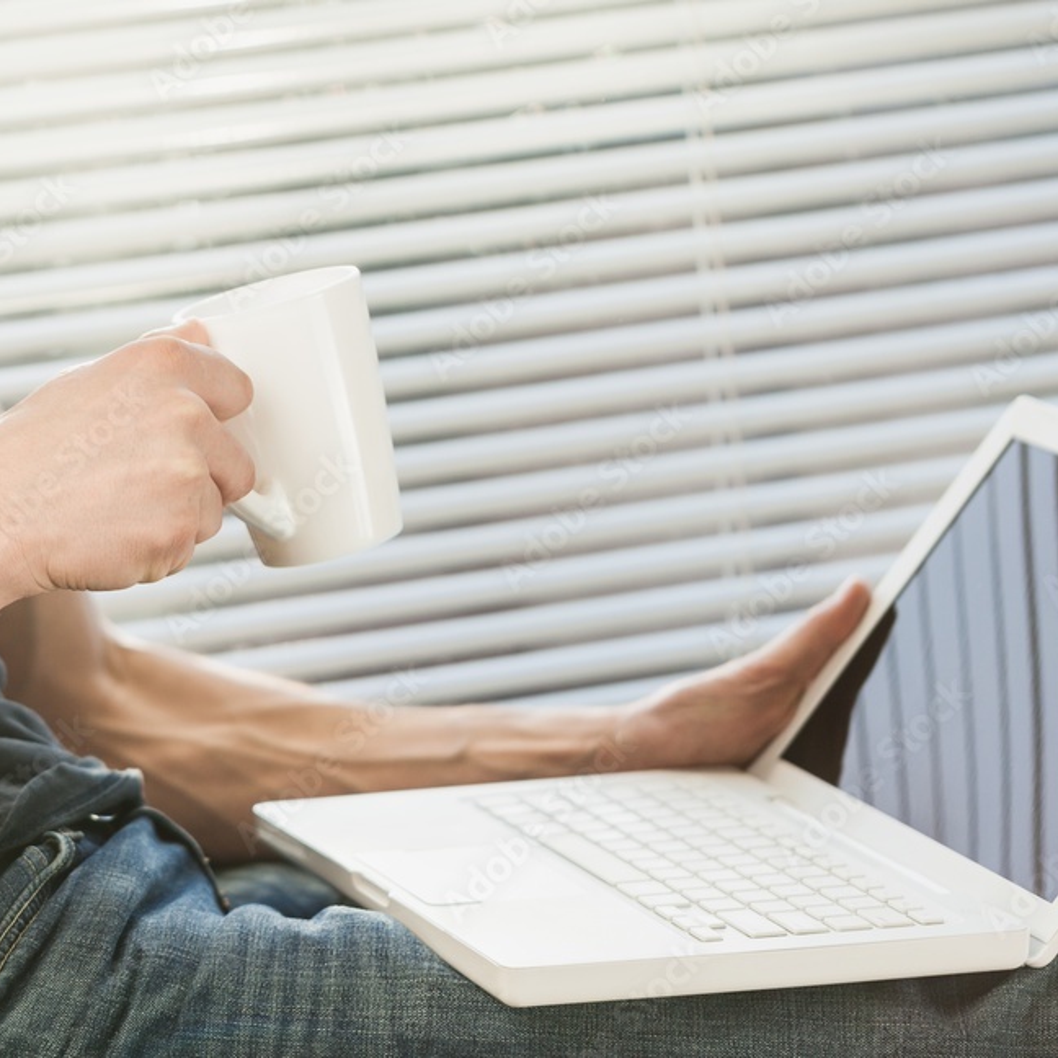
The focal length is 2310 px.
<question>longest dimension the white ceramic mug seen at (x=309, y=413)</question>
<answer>11.0 centimeters, roughly.</answer>
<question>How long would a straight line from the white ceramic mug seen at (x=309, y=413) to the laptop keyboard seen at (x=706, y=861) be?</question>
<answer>The distance is about 25.2 centimeters.</answer>
